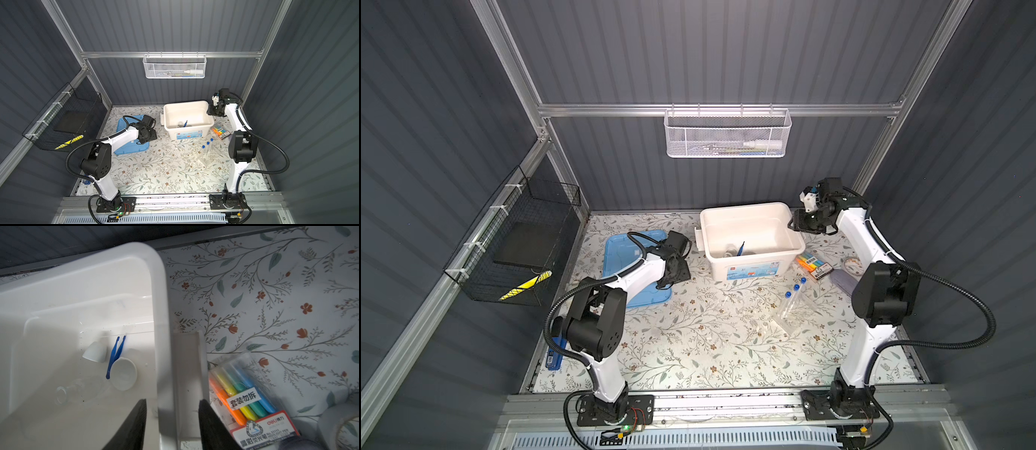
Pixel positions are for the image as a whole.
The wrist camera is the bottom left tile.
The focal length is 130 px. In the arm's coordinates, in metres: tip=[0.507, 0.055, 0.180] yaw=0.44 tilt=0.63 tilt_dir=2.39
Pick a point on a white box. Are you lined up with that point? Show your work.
White box: at (159, 303)
Spot straight below the gripper: (171, 406)
Error right in the image ≈ -0.007 m
Error up in the image ≈ 0.073 m
Image right, in the arm's axes = (cos(yaw), sin(yaw)) = (cos(0.44), sin(0.44)) = (0.905, 0.426)
Image up, in the arm's axes = (-sin(yaw), cos(yaw)) = (-0.426, 0.905)
Move = error right × image right + error up × image up = -0.007 × (0.905, 0.426) + 0.073 × (-0.426, 0.905) = (-0.037, 0.063) m
Target = tip + move = (0.507, 0.055) + (-0.037, 0.063) = (0.470, 0.118) m
Distance to move = √((-0.037)² + 0.063²) = 0.073 m
Lined up (within 0.02 m)? 0.073 ≥ 0.02, so no
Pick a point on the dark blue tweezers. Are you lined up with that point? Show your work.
Dark blue tweezers: at (115, 355)
Spot straight below the gripper: (171, 406)
Error right in the image ≈ -0.180 m
Error up in the image ≈ 0.027 m
Image right, in the arm's axes = (cos(yaw), sin(yaw)) = (cos(0.44), sin(0.44)) = (0.905, 0.426)
Image up, in the arm's axes = (-sin(yaw), cos(yaw)) = (-0.426, 0.905)
Move = error right × image right + error up × image up = -0.180 × (0.905, 0.426) + 0.027 × (-0.426, 0.905) = (-0.174, -0.052) m
Target = tip + move = (0.507, 0.055) + (-0.174, -0.052) = (0.333, 0.003) m
Distance to move = √((-0.174)² + (-0.052)²) = 0.182 m
Lined up (within 0.02 m)? 0.182 ≥ 0.02, so no
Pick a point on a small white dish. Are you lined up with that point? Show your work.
Small white dish: at (95, 352)
Spot straight below the gripper: (171, 406)
Error right in the image ≈ -0.238 m
Error up in the image ≈ 0.036 m
Image right, in the arm's axes = (cos(yaw), sin(yaw)) = (cos(0.44), sin(0.44)) = (0.905, 0.426)
Image up, in the arm's axes = (-sin(yaw), cos(yaw)) = (-0.426, 0.905)
Move = error right × image right + error up × image up = -0.238 × (0.905, 0.426) + 0.036 × (-0.426, 0.905) = (-0.231, -0.069) m
Target = tip + move = (0.507, 0.055) + (-0.231, -0.069) = (0.276, -0.014) m
Distance to move = √((-0.231)² + (-0.069)²) = 0.241 m
Lined up (within 0.02 m)? 0.241 ≥ 0.02, so no
